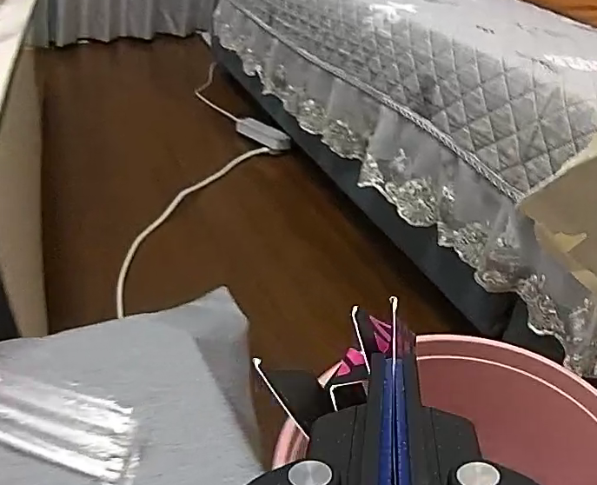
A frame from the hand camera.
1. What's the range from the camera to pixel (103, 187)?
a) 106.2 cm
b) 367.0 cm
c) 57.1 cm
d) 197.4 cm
a) 106.2 cm
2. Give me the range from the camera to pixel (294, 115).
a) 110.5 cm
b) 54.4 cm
a) 110.5 cm
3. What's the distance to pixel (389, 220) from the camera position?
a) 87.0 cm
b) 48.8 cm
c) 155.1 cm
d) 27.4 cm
a) 87.0 cm
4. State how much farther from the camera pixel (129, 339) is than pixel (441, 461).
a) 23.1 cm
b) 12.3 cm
a) 23.1 cm
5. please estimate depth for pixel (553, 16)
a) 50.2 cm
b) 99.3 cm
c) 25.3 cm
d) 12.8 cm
b) 99.3 cm
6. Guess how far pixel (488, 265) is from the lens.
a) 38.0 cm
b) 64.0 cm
b) 64.0 cm
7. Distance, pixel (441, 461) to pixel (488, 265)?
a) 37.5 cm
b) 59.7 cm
b) 59.7 cm
